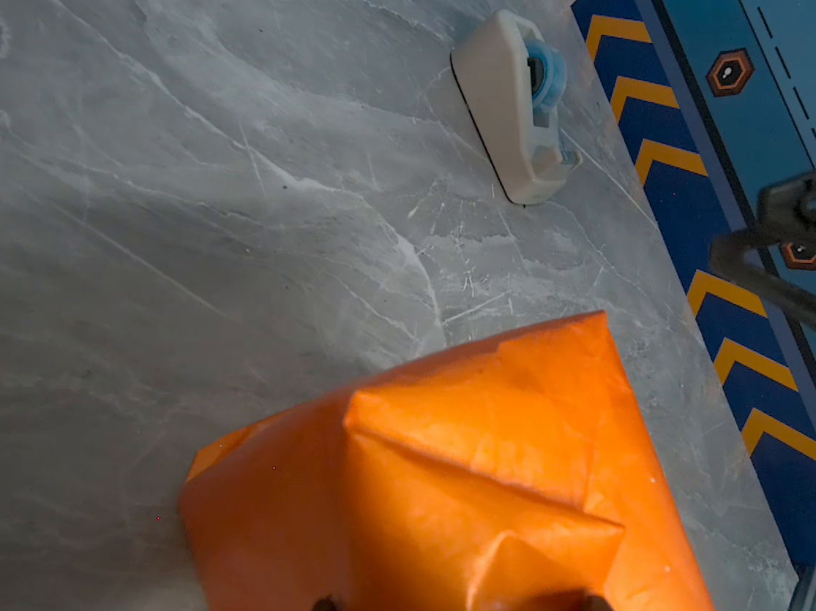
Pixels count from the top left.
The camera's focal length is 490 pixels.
Q: Grasp planning: width of the white tape dispenser at [517, 107]? Measure in meters.
A: Probably around 0.067 meters.
Q: I need to know which is nearer the camera, the white tape dispenser at [517, 107] or the paper at [460, 495].
A: Closer: the paper
Q: Can you estimate how far the paper at [460, 495] is from the white tape dispenser at [517, 107]? Measure in meters.
A: It comes to 0.317 meters.
